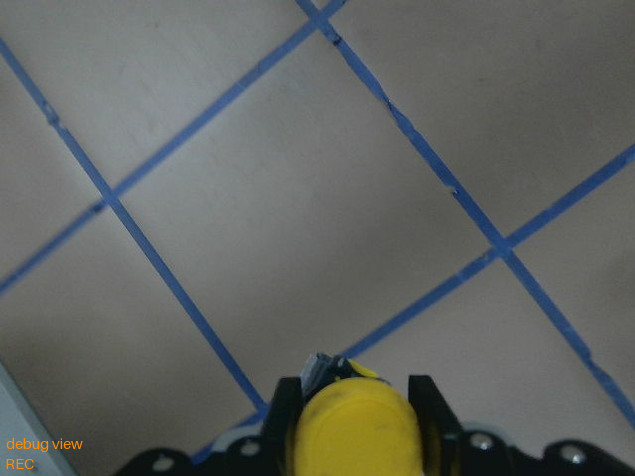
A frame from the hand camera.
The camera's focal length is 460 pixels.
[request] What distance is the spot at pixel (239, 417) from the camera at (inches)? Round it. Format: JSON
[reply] {"result_in": 16}
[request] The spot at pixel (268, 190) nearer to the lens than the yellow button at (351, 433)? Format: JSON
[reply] {"result": false}
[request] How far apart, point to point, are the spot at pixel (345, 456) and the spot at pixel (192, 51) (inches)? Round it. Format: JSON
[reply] {"result_in": 15}
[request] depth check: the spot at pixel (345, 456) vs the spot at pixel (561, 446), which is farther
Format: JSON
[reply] {"result": "spot at pixel (345, 456)"}
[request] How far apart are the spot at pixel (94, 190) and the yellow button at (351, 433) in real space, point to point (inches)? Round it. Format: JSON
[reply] {"result_in": 15}
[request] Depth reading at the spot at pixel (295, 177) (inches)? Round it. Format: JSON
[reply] {"result_in": 15}
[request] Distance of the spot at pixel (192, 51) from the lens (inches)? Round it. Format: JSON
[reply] {"result_in": 16}
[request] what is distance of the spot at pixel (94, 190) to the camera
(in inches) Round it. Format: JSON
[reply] {"result_in": 17}
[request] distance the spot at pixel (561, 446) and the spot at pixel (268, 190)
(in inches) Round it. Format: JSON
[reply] {"result_in": 12}
